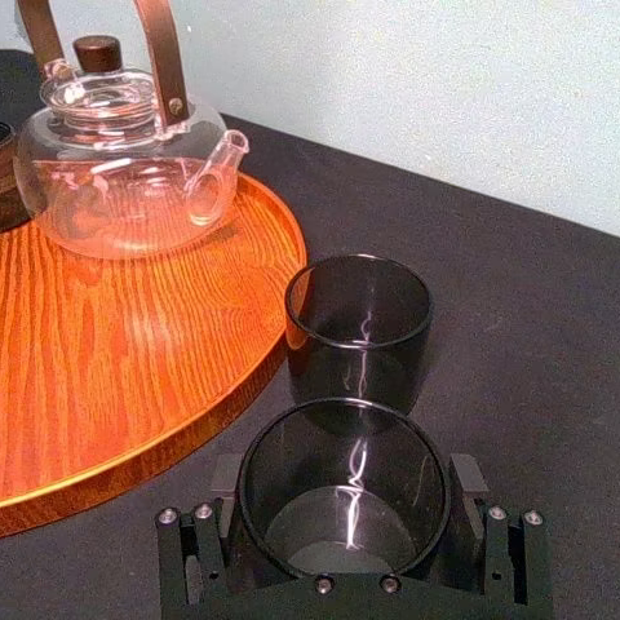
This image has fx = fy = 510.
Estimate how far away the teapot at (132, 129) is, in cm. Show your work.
Actual size ≈ 12.8 cm
Endpoints: (22, 129), (226, 129)
Size in the image = 226 - 22 = 204 px
Distance from the camera = focal length × actual size / size in the image = 510 × 12.8 / 204 = 32.0 cm
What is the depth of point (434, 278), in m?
0.33
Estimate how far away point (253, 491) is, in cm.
17.5
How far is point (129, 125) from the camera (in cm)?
29.9
